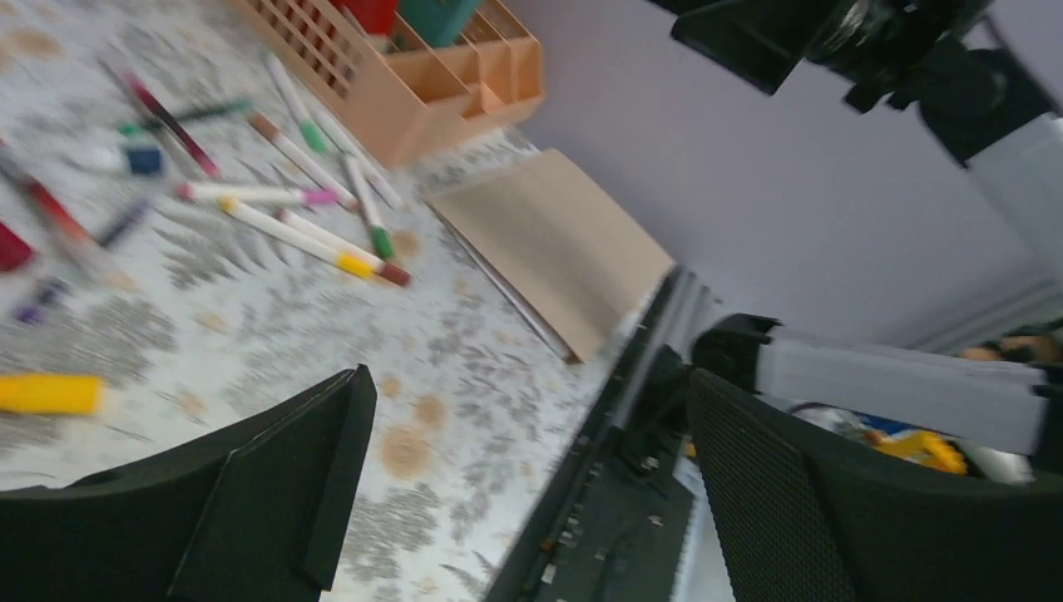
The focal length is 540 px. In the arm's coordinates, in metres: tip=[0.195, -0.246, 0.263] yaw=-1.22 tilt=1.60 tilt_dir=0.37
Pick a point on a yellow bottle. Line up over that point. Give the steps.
Yellow bottle: pixel (34, 394)
Going straight down, the gripper lands at: (263, 583)
Gap right in the picture ≈ -0.141 m
Gap up in the picture ≈ 0.065 m
Picture right, in the arm's axes = (cos(yaw), sin(yaw)) = (cos(-1.22), sin(-1.22)) = (0.344, -0.939)
Picture up, in the arm's axes = (-sin(yaw), cos(yaw)) = (0.939, 0.344)
Move = gap right * picture right + gap up * picture up = -0.141 * (0.344, -0.939) + 0.065 * (0.939, 0.344) = (0.013, 0.155) m
Target = tip + move = (0.195, -0.246) + (0.013, 0.155) = (0.208, -0.091) m
Distance to move = sqrt(0.013^2 + 0.155^2) = 0.156 m
Lined up before moving (within 0.02 m)? 0.156 >= 0.02, so no
